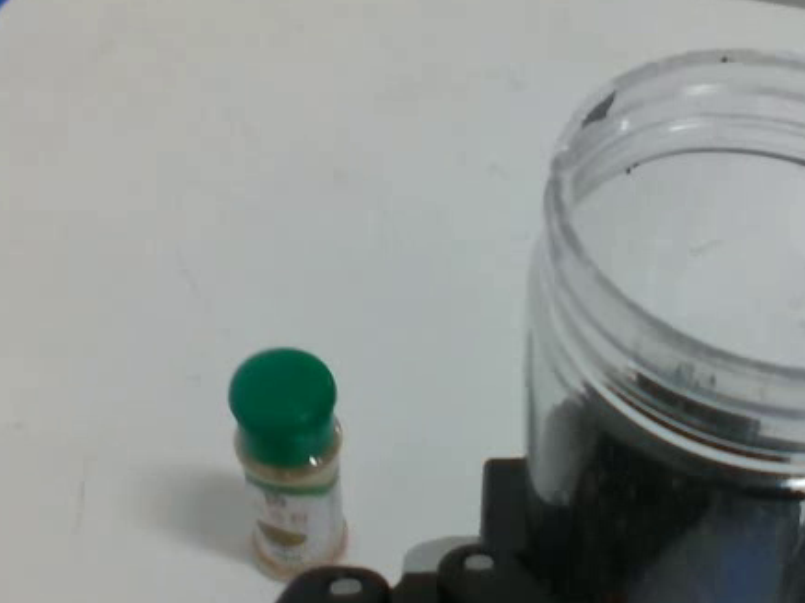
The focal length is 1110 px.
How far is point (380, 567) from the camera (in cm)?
45.4
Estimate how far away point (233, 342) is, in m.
0.530
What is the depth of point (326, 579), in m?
0.143
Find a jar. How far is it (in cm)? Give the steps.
Pixel: (282, 395)
Edge pixels: (244, 468), (338, 457)
Apparent size = √((338 - 244)² + (468 - 457)²) = 95 px
Real size ≈ 3.3 cm
Depth = focal length · real size / apparent size = 1110 · 3.3 / 95 = 38.6 cm
